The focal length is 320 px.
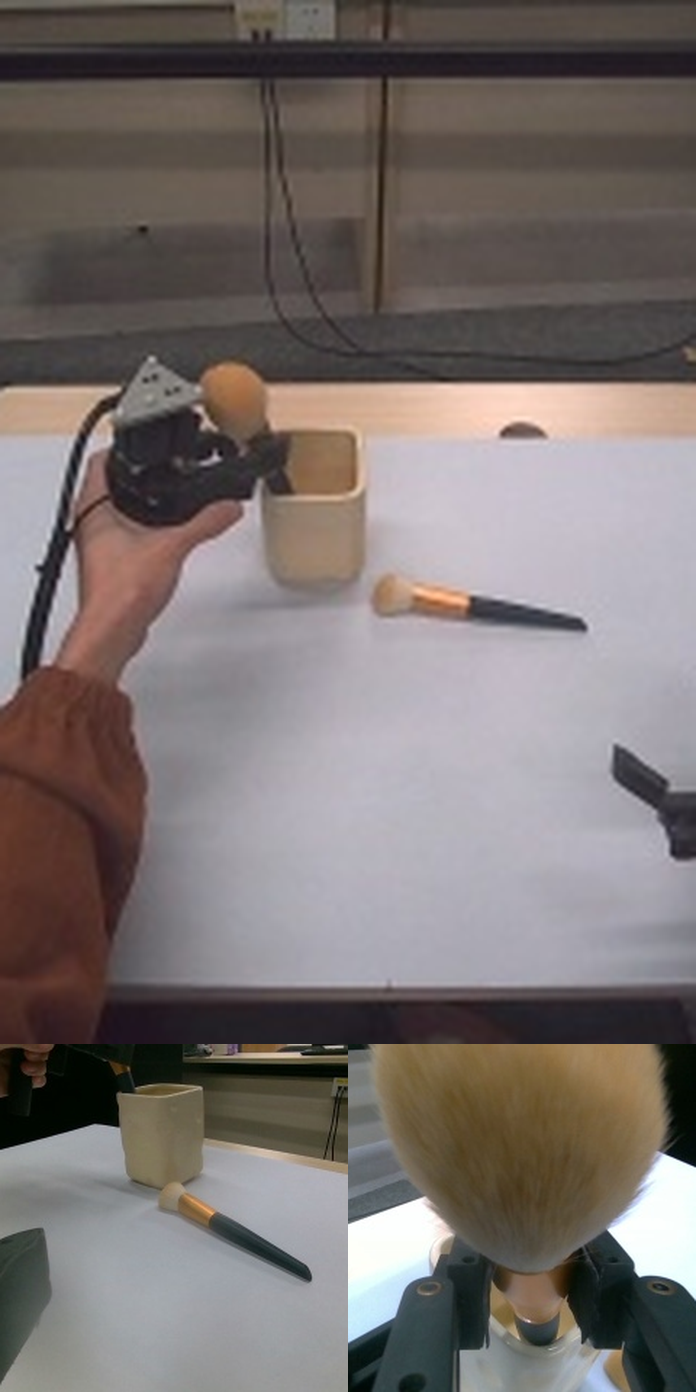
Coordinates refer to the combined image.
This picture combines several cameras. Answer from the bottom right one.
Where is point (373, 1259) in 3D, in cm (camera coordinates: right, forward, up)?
(-14.8, 30.1, -4.1)

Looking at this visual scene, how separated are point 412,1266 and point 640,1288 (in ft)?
0.795

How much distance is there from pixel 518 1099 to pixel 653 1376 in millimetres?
61

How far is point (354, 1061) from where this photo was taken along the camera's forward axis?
1108 mm

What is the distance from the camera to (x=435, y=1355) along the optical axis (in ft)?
0.168

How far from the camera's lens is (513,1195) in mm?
58

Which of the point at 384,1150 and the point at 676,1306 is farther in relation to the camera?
the point at 384,1150

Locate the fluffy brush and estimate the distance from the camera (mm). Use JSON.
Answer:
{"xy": [519, 1153], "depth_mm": 54}

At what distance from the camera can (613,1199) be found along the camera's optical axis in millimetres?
64

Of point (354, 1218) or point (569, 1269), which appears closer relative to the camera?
point (569, 1269)

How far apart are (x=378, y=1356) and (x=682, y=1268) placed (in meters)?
0.323

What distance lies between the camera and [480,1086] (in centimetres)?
4.9

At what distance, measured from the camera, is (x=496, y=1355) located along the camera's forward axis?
0.353 feet

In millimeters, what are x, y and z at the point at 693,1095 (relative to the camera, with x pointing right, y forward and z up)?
(458, 875, 329)

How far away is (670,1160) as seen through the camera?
52.6 centimetres

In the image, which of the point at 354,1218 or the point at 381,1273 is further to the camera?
the point at 354,1218

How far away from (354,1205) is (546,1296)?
152.0 cm

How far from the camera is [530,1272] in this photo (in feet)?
0.257
